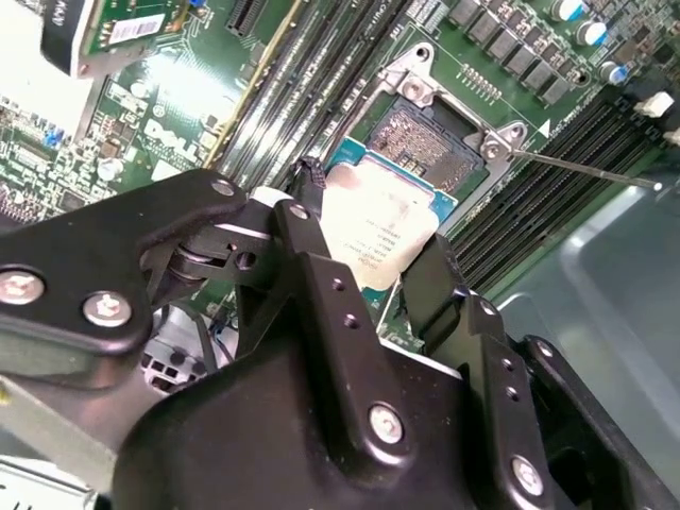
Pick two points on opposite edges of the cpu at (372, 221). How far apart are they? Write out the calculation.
True size ≈ 4.2 cm
Endpoints: (327, 187), (417, 254)
Size in pixels = √((417 - 327)² + (254 - 187)²) = 112 px
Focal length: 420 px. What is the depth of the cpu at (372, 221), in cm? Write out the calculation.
Depth = focal length · true size / size in pixels = 420 · 4.2 / 112 = 15.8 cm
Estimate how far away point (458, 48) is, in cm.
17.3
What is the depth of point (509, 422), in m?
0.079
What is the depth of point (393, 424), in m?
0.065
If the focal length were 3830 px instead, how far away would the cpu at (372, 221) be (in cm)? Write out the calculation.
Depth = focal length · true size / size in pixels = 3830 · 4.2 / 112 = 143.6 cm
